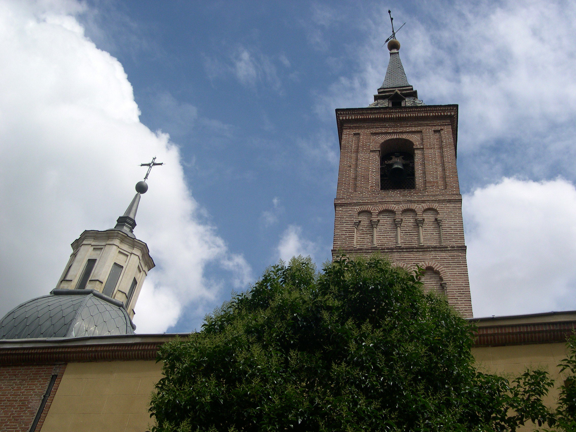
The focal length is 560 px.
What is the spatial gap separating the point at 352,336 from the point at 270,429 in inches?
65.3

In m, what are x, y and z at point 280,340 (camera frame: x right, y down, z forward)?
(-0.10, 1.71, 7.77)

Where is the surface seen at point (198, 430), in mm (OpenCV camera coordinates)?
(-1065, 2558, 6750)

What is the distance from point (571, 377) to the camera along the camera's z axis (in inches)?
286

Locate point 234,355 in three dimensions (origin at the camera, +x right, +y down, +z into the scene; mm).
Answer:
(-689, 1806, 7324)

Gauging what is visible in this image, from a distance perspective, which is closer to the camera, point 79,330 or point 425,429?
point 425,429

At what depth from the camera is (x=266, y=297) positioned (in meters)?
8.71

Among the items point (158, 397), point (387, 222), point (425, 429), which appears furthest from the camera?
point (387, 222)

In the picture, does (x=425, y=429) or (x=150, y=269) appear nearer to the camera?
(x=425, y=429)

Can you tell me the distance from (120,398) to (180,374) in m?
4.19

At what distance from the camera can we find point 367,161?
1870 centimetres

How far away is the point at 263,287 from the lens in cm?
884

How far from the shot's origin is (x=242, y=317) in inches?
332

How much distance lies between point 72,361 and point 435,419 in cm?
817

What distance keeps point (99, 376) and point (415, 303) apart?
6.82 meters

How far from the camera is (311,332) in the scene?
785 centimetres

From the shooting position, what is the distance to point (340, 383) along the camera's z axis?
22.9ft

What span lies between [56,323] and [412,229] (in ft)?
41.3

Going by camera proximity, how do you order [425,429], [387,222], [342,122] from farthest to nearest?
[342,122] → [387,222] → [425,429]

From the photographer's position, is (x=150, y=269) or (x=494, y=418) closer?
(x=494, y=418)

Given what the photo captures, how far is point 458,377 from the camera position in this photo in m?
7.26

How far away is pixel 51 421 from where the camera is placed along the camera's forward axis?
10938 millimetres

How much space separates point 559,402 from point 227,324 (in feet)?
14.9
